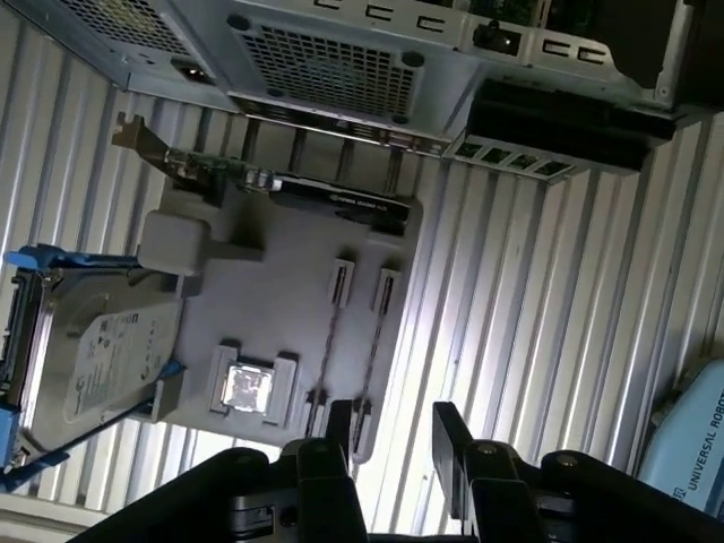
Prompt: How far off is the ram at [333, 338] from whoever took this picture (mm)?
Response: about 354 mm

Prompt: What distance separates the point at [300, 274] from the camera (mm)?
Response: about 353 mm

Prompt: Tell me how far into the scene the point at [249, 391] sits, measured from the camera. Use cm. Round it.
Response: about 35 cm

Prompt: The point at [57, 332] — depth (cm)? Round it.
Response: about 22 cm

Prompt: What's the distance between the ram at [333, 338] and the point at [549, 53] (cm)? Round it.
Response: about 24 cm

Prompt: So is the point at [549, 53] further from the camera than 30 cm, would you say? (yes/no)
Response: no

